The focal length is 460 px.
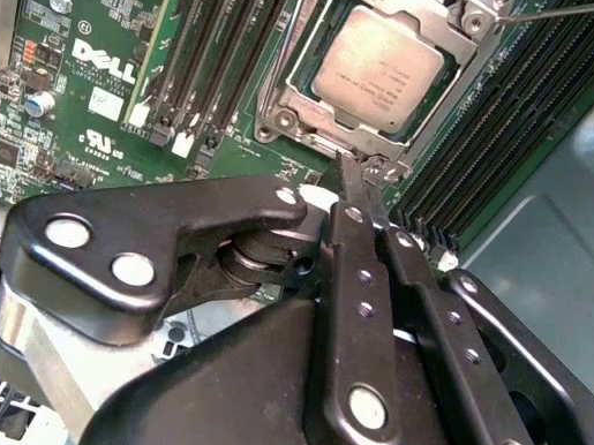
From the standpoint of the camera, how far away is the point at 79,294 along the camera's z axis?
64 mm

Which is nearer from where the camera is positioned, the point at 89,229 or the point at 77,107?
the point at 89,229

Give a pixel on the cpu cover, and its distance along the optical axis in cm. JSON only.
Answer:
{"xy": [459, 70], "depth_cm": 18.1}

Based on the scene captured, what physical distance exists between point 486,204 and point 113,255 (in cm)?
18.8

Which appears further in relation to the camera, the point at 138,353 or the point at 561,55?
the point at 561,55

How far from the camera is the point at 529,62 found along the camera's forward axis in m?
0.18

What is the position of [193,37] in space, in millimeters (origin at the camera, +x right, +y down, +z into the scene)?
(-41, -73, 178)

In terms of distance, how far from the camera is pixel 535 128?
19.4 centimetres

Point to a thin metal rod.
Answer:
[592,8]

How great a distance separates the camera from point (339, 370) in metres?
0.07

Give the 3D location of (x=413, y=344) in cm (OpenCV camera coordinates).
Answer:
(2.4, 2.5, 9.2)

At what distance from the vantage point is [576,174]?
187mm

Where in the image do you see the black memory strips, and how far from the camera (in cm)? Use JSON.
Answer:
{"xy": [546, 77], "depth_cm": 18.3}

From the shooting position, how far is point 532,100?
18.8 centimetres

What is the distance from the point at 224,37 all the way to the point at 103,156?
0.08m

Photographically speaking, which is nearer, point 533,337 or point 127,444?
point 127,444

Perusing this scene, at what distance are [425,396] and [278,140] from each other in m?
0.15

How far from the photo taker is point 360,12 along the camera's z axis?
0.17 meters

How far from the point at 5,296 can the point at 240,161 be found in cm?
14.8

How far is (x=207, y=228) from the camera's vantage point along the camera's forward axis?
8.9cm
